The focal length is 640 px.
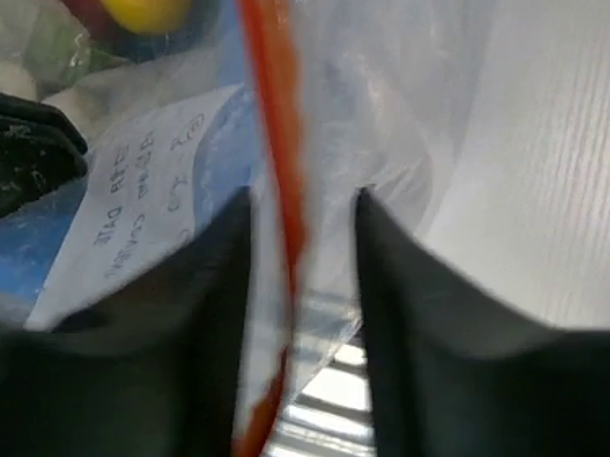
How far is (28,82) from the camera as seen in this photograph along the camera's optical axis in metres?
0.294

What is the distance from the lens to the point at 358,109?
0.353 m

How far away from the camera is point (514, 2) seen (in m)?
0.327

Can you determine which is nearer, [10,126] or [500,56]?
[10,126]

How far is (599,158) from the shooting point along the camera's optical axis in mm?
340

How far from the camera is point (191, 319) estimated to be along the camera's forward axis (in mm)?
86

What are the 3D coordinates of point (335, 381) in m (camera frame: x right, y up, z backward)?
(0.019, -0.092, -0.409)

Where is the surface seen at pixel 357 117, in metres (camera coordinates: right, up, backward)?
(0.028, 0.064, -0.353)

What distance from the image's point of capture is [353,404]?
0.410 metres

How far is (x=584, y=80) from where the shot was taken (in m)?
0.330

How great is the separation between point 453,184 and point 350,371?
133 mm

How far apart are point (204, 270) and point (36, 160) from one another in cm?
5.0

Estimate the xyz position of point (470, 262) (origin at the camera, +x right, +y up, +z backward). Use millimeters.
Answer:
(94, -17, -370)

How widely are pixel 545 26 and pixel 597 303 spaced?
0.510ft

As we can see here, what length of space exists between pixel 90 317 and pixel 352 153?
0.279 meters

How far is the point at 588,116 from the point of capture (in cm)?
33.5

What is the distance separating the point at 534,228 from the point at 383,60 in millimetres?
126

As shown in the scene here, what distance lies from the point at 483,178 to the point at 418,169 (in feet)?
0.121

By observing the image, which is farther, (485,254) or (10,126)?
(485,254)

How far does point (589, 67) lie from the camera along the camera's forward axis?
0.328m
